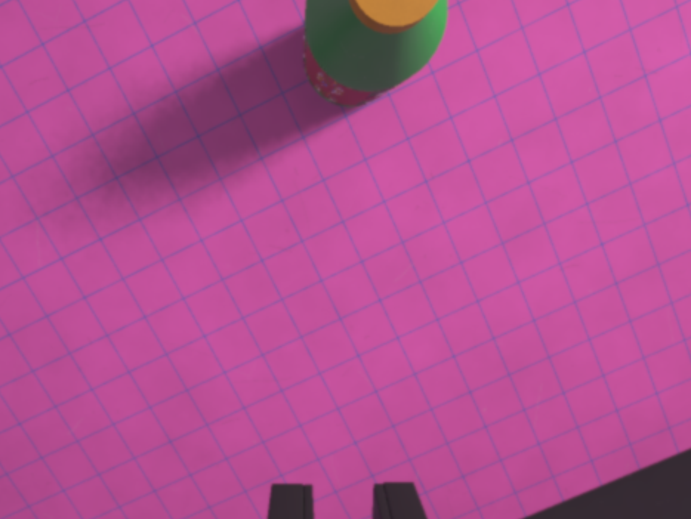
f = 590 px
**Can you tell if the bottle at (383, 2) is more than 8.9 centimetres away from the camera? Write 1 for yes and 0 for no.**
1

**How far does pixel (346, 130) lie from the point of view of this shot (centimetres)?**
37.1

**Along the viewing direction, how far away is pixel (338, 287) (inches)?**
15.3

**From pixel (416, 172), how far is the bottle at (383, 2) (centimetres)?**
19.1

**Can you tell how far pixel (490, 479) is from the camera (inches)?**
16.7

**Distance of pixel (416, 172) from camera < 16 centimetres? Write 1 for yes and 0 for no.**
0

